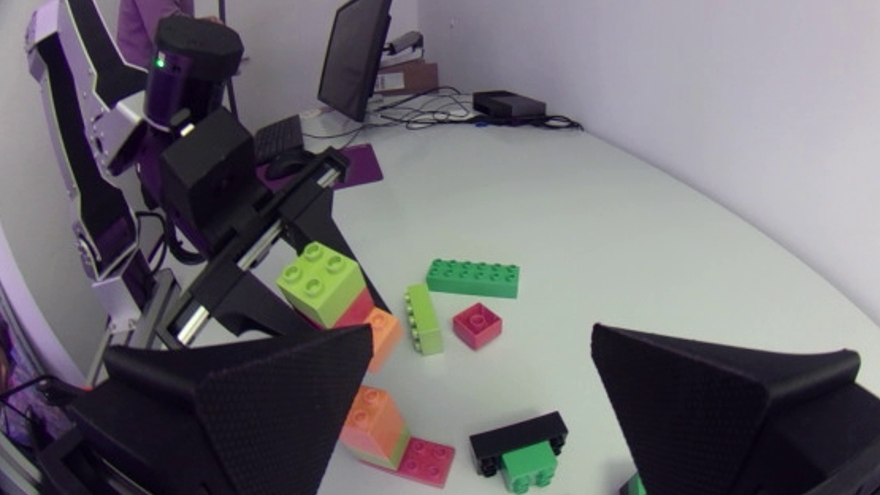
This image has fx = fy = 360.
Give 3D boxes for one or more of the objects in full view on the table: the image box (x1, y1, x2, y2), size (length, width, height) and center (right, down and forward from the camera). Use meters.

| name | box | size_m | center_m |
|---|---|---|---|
| green toy block | [501, 441, 557, 495] | [0.033, 0.024, 0.032] | [0.052, 0.148, 0.197] |
| green toy block | [406, 284, 444, 355] | [0.058, 0.025, 0.032] | [-0.016, 0.068, 0.325] |

